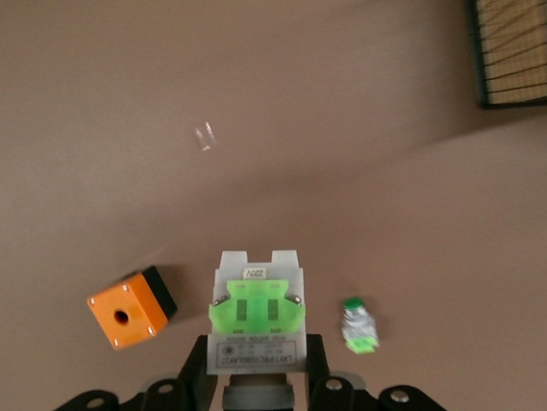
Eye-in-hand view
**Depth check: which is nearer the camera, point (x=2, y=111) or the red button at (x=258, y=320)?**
red button at (x=258, y=320)

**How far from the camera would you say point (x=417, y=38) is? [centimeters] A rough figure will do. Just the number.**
39

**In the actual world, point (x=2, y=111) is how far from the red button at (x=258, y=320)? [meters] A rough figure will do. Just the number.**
0.55

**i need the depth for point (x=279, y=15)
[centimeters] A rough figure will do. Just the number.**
42

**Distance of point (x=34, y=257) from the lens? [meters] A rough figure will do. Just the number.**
0.56

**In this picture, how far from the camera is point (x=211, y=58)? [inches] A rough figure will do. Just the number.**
17

